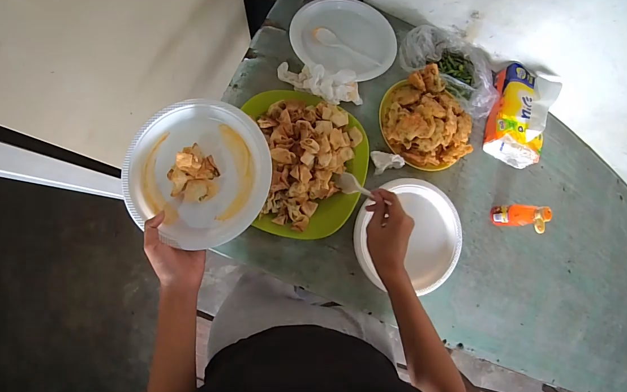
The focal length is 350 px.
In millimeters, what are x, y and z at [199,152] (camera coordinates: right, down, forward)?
(-151, -61, 445)

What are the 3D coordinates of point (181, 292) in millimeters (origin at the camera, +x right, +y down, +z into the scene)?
(-169, 120, 410)

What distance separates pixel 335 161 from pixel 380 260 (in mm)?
184

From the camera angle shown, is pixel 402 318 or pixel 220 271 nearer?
pixel 402 318

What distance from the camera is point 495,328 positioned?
63.1 centimetres

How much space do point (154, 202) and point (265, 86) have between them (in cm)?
30.6

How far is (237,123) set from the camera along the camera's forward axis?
1.533 ft

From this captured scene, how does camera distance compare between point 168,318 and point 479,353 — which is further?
point 479,353

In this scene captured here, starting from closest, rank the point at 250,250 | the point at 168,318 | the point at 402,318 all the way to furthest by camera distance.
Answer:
the point at 168,318
the point at 402,318
the point at 250,250

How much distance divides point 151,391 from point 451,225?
566 millimetres

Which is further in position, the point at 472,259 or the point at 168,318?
the point at 472,259

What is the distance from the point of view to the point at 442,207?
617 millimetres

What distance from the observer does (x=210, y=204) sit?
45.9 cm

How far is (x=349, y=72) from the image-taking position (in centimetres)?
59.1

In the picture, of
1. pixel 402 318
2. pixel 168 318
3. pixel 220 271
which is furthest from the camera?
pixel 220 271

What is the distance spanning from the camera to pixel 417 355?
39.9 cm

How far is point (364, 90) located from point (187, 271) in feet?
1.512

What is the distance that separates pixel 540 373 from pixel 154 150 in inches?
36.79

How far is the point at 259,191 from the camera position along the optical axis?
460mm

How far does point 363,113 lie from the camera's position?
2.132 ft

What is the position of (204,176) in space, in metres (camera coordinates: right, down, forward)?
(-0.143, -0.028, 0.446)

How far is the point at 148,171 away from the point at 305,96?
299mm

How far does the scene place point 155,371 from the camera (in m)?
0.366
